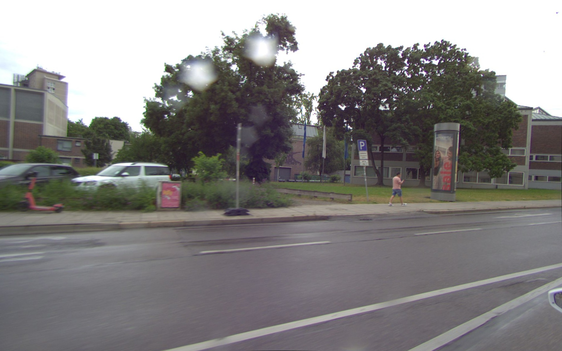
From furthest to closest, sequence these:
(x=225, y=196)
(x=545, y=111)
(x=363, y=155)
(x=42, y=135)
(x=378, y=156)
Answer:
1. (x=42, y=135)
2. (x=545, y=111)
3. (x=378, y=156)
4. (x=363, y=155)
5. (x=225, y=196)

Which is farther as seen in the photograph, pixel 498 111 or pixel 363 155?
pixel 498 111

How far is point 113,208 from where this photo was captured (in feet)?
32.4

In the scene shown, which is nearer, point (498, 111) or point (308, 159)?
point (498, 111)

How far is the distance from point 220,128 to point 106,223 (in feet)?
45.7

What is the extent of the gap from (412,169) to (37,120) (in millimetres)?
71048

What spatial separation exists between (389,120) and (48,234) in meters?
30.5

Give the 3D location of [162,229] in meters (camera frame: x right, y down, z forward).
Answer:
(-3.48, 1.43, 8.33)

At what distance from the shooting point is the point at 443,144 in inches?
720

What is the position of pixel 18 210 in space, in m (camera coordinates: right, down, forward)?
(-8.11, 0.97, 8.81)

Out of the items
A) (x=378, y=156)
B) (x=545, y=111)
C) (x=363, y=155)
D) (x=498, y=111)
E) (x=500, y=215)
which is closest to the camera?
(x=500, y=215)

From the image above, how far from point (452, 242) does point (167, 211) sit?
28.0 feet

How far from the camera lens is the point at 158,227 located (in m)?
8.28

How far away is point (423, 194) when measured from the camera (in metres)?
18.9

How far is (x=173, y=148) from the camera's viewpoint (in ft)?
94.0

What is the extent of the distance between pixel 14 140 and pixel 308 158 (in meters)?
56.6

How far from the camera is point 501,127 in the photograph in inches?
1205

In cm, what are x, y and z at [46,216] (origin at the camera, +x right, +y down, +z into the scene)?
(-665, 103, 810)

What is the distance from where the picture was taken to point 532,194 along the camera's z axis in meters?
23.1

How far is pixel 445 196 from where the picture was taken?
59.9 ft

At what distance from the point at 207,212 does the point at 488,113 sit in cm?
3132

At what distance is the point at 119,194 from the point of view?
33.3 feet

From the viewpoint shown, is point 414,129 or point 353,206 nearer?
point 353,206
